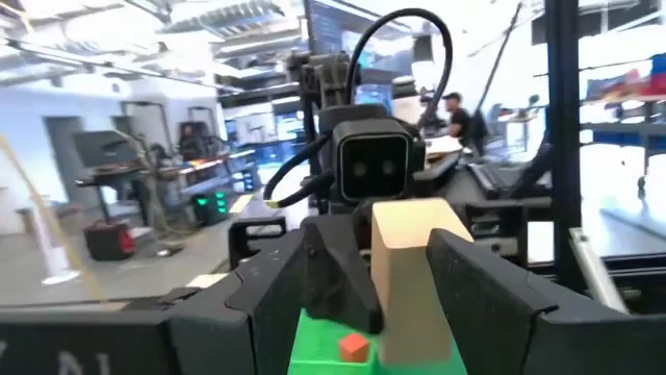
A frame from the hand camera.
How much must you move, and which ways, to put your fingers on the tan block at <414, 340> (inches)? Answer in a sentence.
Seen from the gripper's frame, the fingertips reach the tan block at <414, 340> by moving 0.7 inches to the right, 1.5 inches down and 0.0 inches forward.
